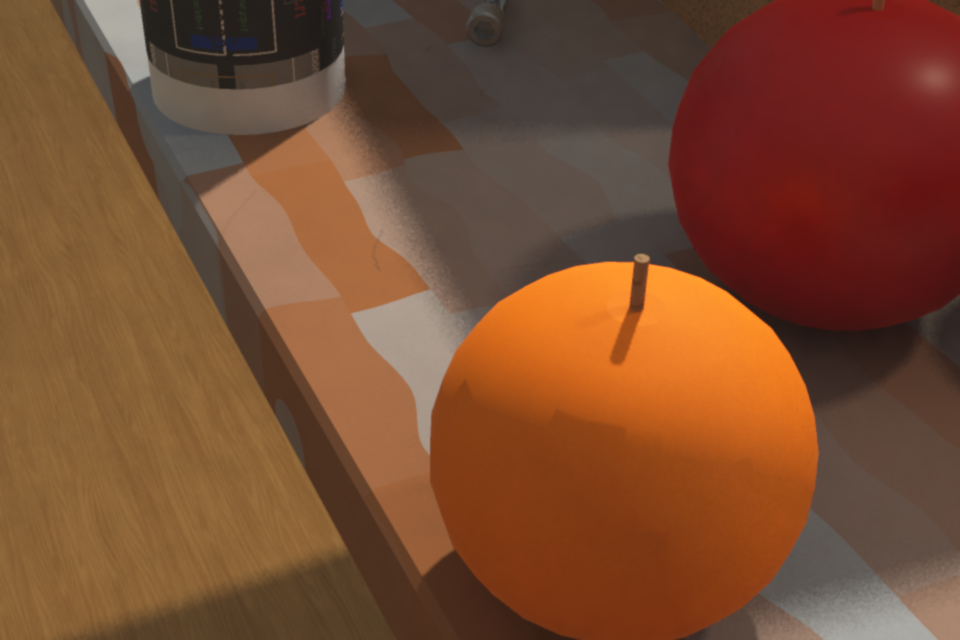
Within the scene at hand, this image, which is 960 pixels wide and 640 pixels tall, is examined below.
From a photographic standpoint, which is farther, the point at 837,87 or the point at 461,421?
the point at 837,87

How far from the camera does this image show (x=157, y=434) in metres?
1.55

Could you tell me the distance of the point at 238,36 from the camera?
38.7 centimetres

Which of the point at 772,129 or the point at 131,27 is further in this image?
the point at 131,27

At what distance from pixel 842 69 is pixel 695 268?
0.08 metres

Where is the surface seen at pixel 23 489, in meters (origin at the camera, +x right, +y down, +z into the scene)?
(-0.490, 0.182, 1.475)

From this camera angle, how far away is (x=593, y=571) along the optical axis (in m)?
0.22

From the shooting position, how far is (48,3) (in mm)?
2457

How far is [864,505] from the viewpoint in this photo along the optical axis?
287 millimetres

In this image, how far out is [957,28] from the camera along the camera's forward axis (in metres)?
0.30

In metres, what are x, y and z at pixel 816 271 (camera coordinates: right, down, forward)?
(0.073, -0.011, 0.298)

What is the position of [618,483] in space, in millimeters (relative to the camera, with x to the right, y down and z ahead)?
(22, 26, 217)

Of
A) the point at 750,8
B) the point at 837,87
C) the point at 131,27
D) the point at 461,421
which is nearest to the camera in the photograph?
the point at 461,421

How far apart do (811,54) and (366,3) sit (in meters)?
0.22

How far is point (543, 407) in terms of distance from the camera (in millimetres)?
222

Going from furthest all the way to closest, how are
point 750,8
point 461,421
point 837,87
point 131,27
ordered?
1. point 131,27
2. point 750,8
3. point 837,87
4. point 461,421

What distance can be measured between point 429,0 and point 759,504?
30.5 centimetres

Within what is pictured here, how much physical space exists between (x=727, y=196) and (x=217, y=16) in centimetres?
16.2

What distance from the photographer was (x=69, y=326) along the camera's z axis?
170.5cm

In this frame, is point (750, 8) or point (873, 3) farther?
point (750, 8)

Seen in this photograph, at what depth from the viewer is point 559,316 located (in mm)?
232

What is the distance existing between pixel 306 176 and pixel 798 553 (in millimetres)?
181

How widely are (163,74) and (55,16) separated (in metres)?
2.16
